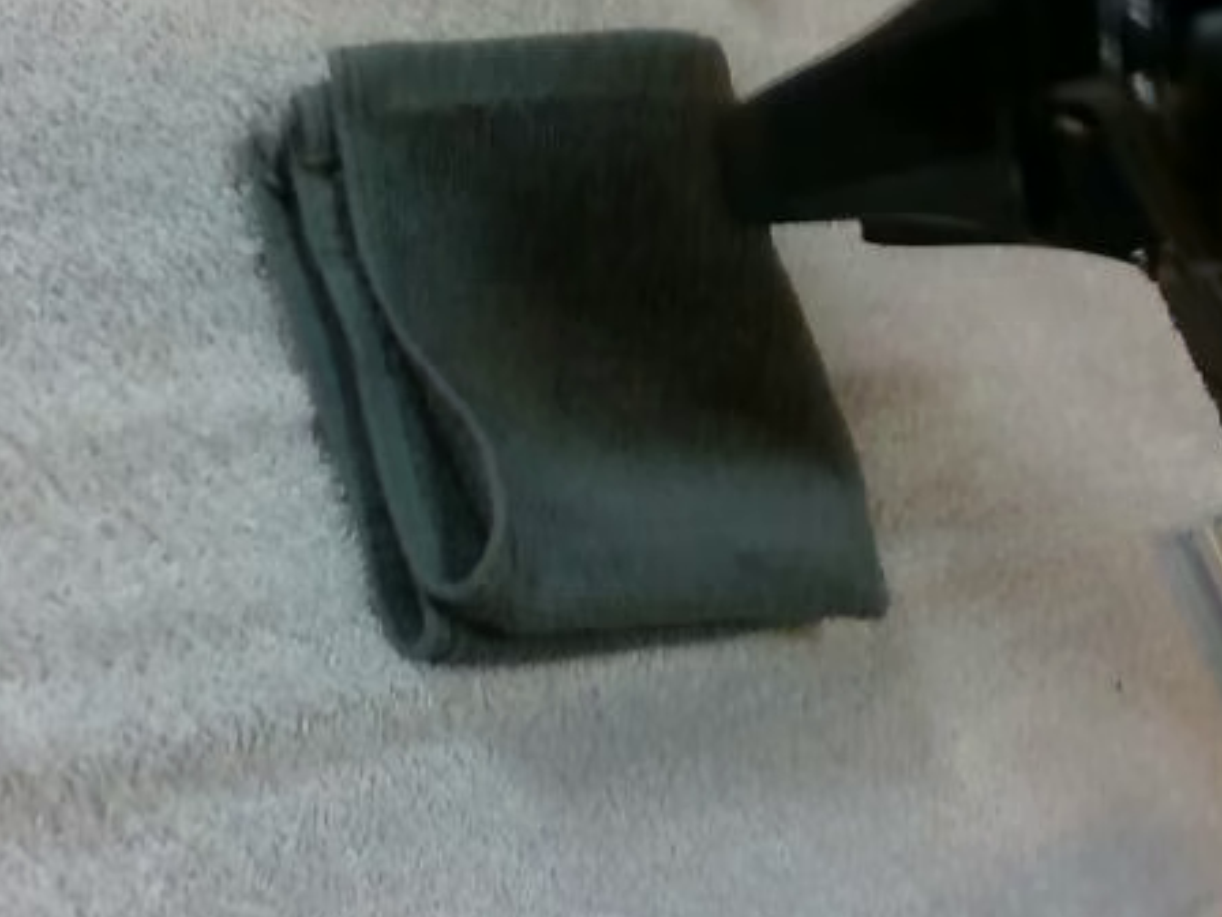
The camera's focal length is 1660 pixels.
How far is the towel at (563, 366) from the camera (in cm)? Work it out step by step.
Real size ≈ 14.1 cm
Opposite edges: (465, 41), (644, 631)
Size in pixels = √((644 - 465)² + (631 - 41)²) = 617 px
Distance = focal length × real size / size in pixels = 1660 × 14.1 / 617 = 37.9 cm
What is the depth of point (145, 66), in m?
0.34
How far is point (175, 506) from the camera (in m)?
0.32
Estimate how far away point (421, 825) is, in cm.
33.4
